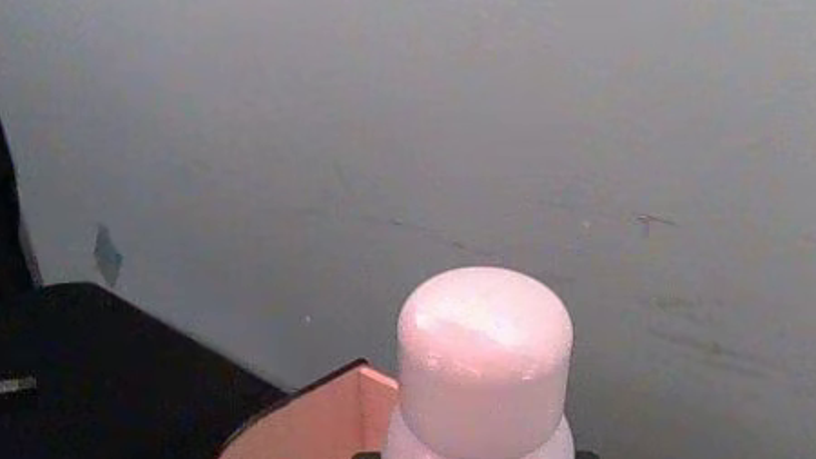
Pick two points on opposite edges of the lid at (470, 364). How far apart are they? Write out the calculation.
True size ≈ 3.1 cm
Edge pixels: (399, 364), (568, 364)
Size in pixels = 568 − 399 = 169 px
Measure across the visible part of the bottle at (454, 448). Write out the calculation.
True size ≈ 3.8 cm
Edge pixels: (383, 450), (571, 447)
Size in pixels = √((571 − 383)² + (450 − 447)²) = 188 px
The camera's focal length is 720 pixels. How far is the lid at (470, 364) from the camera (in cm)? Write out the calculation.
Depth = focal length × true size ÷ size in pixels = 720 × 3.1 ÷ 169 = 13.2 cm
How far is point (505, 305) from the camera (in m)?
0.131
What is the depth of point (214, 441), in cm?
55.2
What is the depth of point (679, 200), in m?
0.337
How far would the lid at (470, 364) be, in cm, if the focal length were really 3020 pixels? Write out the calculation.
Depth = focal length × true size ÷ size in pixels = 3020 × 3.1 ÷ 169 = 55.4 cm
